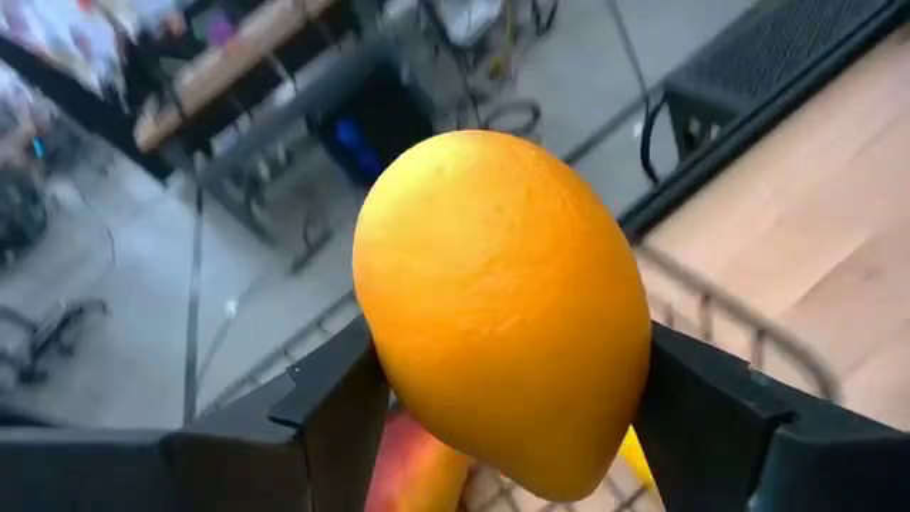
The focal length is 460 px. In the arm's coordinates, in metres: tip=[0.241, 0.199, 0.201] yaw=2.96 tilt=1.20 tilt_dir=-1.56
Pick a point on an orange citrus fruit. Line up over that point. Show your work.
Orange citrus fruit: pixel (501, 307)
Where the gripper would land: (501, 341)
Offset right in the picture ≈ 0.012 m
Offset up in the picture ≈ -0.017 m, ignoring height (the point only appears above the landing spot because of the viewpoint)
Picture right, in the arm's axes = (cos(yaw), sin(yaw)) = (cos(2.96), sin(2.96)) = (-0.984, 0.181)
Picture up, in the arm's axes = (-sin(yaw), cos(yaw)) = (-0.181, -0.984)
Move = offset right × picture right + offset up × picture up = 0.012 × (-0.984, 0.181) + (-0.017) × (-0.181, -0.984) = (-0.009, 0.019) m
Target = tip + move = (0.241, 0.199) + (-0.009, 0.019) = (0.232, 0.218) m
Length of the move = √((-0.009)² + 0.019²) = 0.021 m
Already lined up (within 0.02 m)? 0.021 ≥ 0.02, so no
